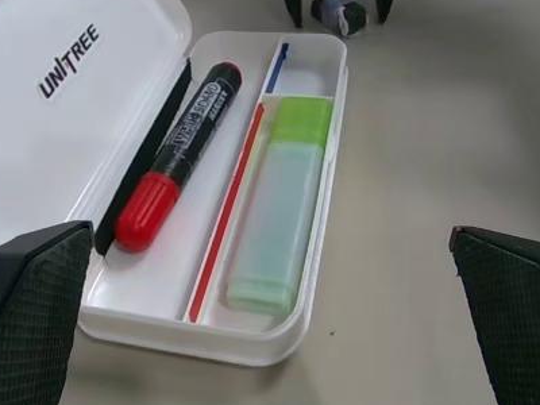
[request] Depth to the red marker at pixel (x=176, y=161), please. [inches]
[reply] 9.1 inches
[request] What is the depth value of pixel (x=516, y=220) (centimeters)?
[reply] 21.9 centimeters
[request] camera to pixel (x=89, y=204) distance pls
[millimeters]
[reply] 208 millimeters
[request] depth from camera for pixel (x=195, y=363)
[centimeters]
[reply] 18.3 centimeters
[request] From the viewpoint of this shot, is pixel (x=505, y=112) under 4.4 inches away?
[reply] No
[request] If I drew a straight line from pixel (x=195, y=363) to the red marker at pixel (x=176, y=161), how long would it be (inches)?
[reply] 3.5 inches
